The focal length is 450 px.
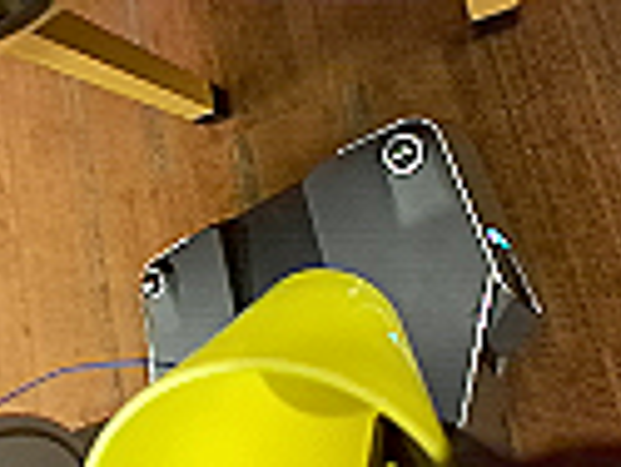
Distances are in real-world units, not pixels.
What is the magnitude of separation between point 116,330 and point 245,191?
627mm

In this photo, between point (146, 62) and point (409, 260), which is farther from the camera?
point (146, 62)

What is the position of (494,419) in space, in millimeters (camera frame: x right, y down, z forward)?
(237, 241, 564)

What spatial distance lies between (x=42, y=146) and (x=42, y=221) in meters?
0.260

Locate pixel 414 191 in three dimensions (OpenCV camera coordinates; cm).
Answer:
(14.1, -5.7, 59.6)

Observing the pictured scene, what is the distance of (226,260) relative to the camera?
2.595 feet

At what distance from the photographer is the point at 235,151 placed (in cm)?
115.0

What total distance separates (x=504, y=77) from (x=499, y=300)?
489mm

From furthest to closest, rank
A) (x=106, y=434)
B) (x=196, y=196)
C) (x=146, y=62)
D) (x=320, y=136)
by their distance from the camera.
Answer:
(x=196, y=196) → (x=320, y=136) → (x=146, y=62) → (x=106, y=434)

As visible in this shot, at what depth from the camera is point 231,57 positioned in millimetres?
1169

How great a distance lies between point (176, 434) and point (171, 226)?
1.187 m

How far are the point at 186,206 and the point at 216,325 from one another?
1.801ft

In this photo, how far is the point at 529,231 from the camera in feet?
2.562

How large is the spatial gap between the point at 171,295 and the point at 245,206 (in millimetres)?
347

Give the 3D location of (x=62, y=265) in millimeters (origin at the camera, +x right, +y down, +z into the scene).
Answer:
(-813, 107, 1537)

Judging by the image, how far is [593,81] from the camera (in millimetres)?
736

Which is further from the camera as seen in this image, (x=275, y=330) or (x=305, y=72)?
(x=305, y=72)

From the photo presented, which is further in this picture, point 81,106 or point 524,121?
point 81,106

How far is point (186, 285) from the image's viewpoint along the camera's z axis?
83.4cm

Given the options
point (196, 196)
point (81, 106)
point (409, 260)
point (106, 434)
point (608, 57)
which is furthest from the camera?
point (81, 106)

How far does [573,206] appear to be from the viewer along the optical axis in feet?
2.446

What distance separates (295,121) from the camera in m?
1.056

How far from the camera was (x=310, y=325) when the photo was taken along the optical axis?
147mm
